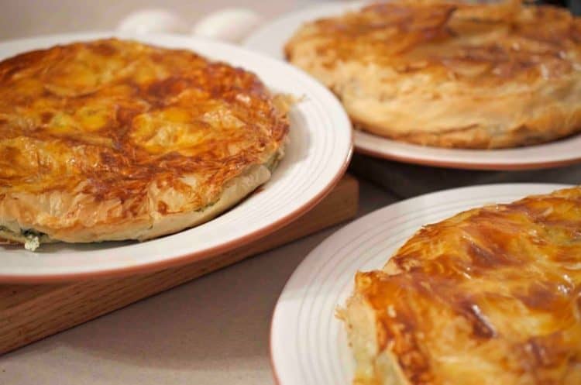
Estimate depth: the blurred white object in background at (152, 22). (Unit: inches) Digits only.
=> 37.7
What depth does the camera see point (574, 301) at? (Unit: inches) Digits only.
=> 23.3
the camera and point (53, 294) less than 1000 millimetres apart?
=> Yes
